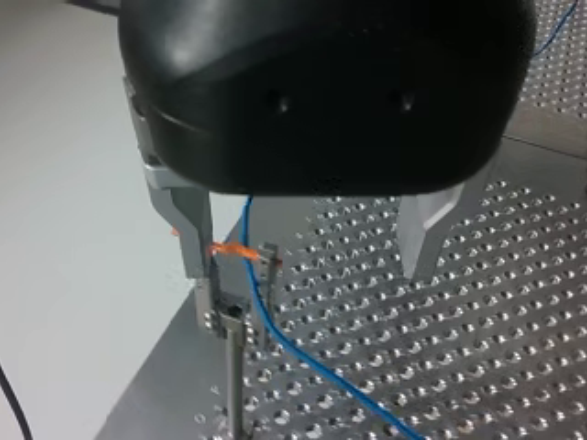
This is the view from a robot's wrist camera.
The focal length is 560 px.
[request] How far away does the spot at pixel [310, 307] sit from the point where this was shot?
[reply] 38.2 centimeters
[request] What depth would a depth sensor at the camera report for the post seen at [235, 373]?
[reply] 26.2 centimeters
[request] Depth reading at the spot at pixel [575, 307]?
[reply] 39.9 centimeters
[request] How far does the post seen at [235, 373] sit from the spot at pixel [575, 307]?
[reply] 26.3 centimeters
